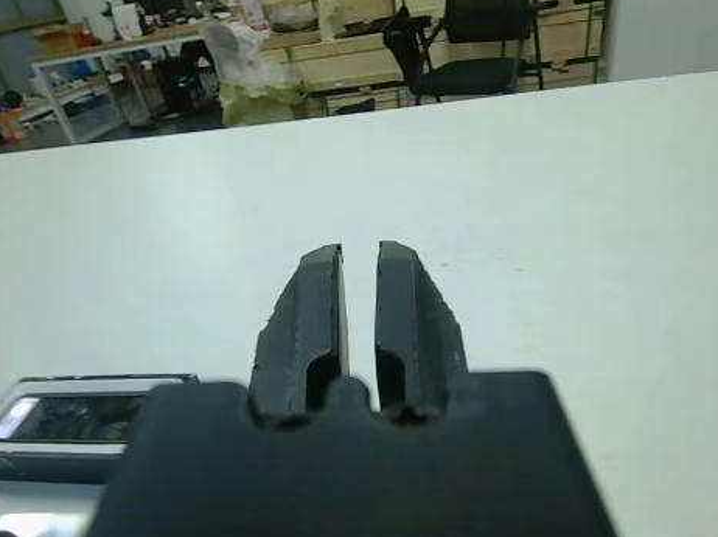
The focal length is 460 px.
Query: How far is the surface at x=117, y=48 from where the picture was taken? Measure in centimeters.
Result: 328 cm
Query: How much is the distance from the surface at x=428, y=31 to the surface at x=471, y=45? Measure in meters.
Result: 0.25 m
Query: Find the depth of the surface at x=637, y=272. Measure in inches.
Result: 11 in
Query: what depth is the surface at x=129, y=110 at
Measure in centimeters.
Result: 419 cm
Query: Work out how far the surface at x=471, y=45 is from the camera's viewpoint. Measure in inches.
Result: 98 in
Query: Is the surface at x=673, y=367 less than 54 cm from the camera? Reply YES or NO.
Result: YES
